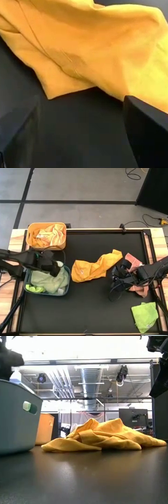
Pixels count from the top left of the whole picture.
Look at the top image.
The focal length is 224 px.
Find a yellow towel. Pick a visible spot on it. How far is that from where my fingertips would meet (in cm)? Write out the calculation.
Where the fingertips would meet: pixel (87, 109), depth ≈ 10.9 cm
Yellow towel: pixel (87, 37), depth ≈ 22.2 cm
Ahead = object depth - fingertip depth = 22.2 - 10.9 = 11.3 cm
Right of the fingertips ≈ 1.0 cm
Down from the fingertips ≈ -5.2 cm
Distance = √(ahead² + right² + down²) = √(11.3² + 1.0² + (-5.2)²) = 12.5 cm
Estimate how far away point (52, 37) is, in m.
0.223
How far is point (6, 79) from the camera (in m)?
0.234
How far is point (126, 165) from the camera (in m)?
0.227
